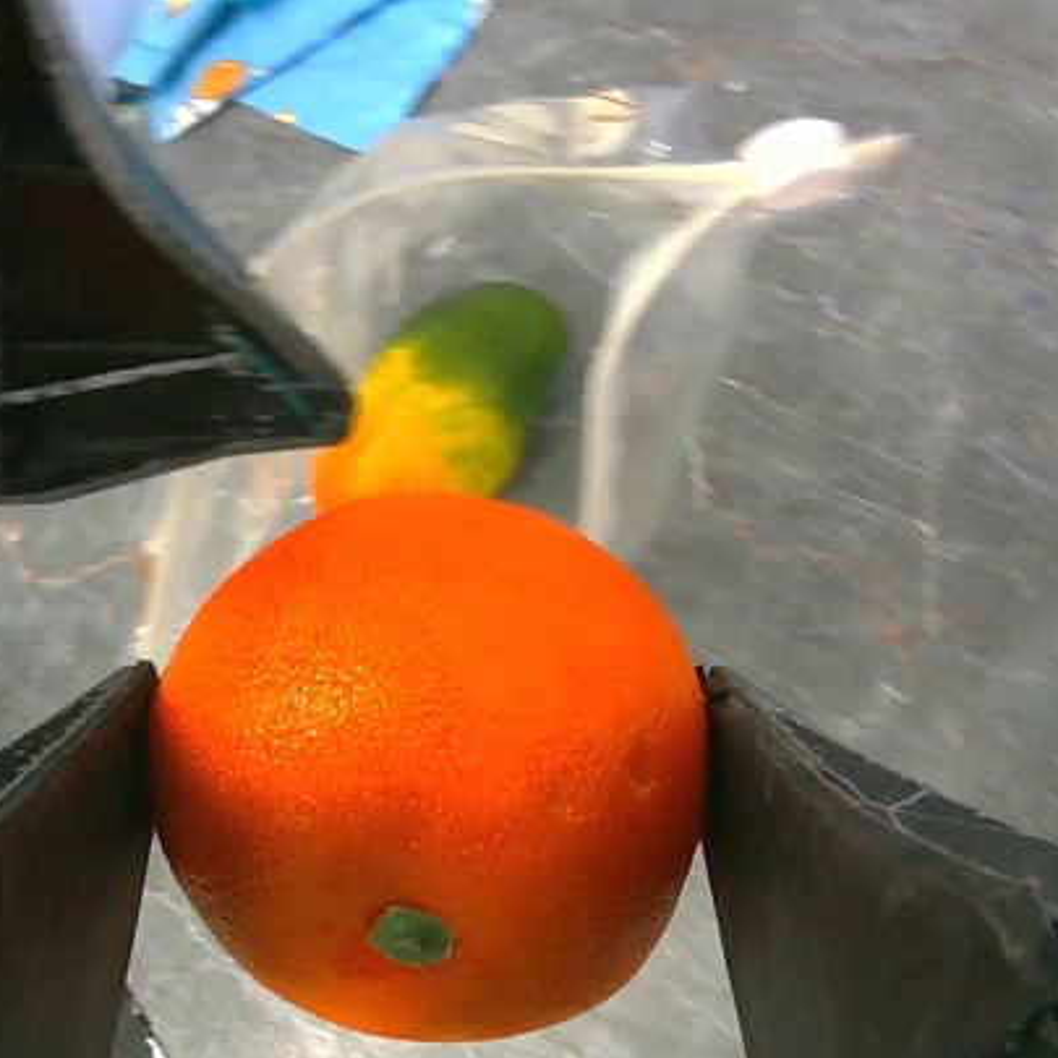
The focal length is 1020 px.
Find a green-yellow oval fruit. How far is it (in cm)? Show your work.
Pixel: (455, 390)
Endpoints: (372, 368), (521, 455)
Span in pixels = √((521 - 372)² + (455 - 368)²) = 173 px
Real span ≈ 6.1 cm
Depth = focal length · real span / span in pixels = 1020 · 6.1 / 173 = 36.0 cm
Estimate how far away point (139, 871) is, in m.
0.129
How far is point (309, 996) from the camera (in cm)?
12.1
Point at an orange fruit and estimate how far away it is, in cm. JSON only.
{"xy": [432, 732], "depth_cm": 11.1}
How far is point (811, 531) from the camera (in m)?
0.355
